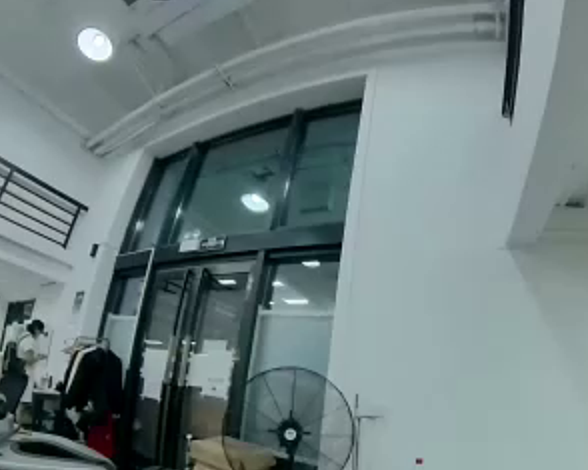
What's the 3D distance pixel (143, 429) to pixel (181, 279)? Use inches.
about 69.5 inches
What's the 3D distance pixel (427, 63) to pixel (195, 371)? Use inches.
about 154.6 inches
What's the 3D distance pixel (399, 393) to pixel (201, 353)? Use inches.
about 82.0 inches
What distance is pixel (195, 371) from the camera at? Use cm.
about 283.0 centimeters
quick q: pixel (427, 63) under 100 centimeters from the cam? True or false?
false
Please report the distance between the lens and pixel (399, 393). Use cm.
about 157.3 centimeters
